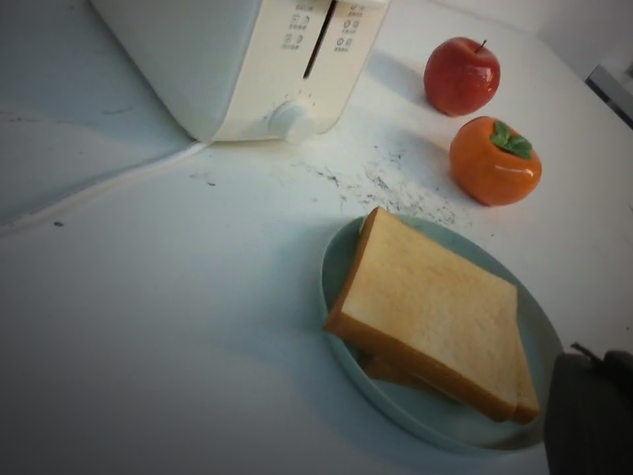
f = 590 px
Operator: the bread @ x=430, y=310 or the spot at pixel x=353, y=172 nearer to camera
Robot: The bread @ x=430, y=310.
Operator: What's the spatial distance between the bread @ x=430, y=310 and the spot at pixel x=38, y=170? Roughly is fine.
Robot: 23 centimetres.
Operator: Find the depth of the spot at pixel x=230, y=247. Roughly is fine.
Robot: 36 centimetres.
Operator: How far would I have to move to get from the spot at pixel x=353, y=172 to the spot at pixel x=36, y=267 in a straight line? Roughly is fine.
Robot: 26 centimetres.
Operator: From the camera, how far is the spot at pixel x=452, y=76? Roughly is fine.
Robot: 60 centimetres.
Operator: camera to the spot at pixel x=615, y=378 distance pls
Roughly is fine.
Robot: 10 centimetres.
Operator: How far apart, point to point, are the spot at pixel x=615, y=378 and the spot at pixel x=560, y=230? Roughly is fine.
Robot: 52 centimetres.
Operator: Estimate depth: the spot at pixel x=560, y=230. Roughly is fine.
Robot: 58 centimetres.
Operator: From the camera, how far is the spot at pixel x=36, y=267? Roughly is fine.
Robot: 29 centimetres.
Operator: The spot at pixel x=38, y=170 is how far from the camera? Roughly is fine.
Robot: 33 centimetres.
